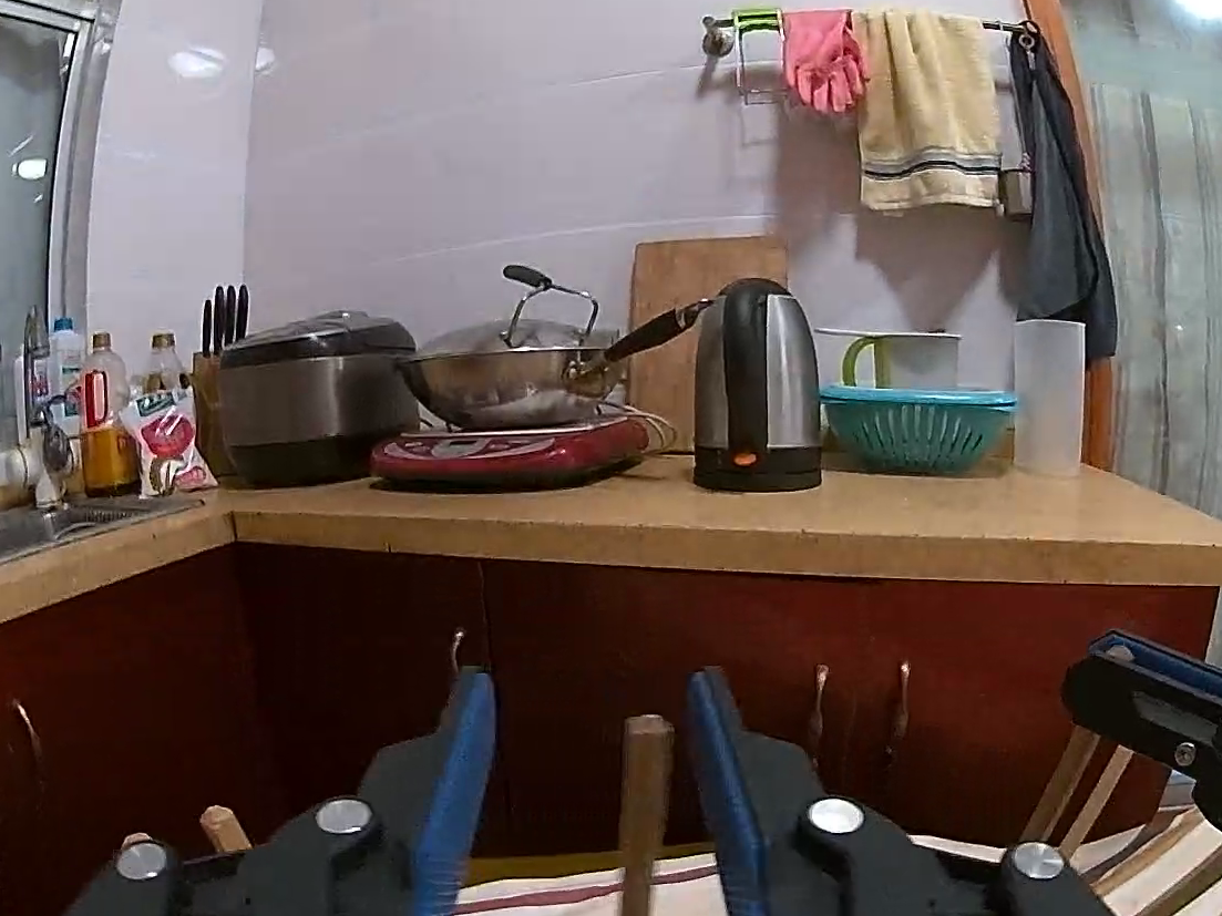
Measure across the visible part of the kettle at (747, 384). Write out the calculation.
Physical size ≈ 14.0 cm
Opposite edges: (692, 384), (818, 384)
Size in pixels = 818 - 692 = 126 px
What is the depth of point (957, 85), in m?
0.793
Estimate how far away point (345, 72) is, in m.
1.218
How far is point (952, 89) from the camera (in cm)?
79.5
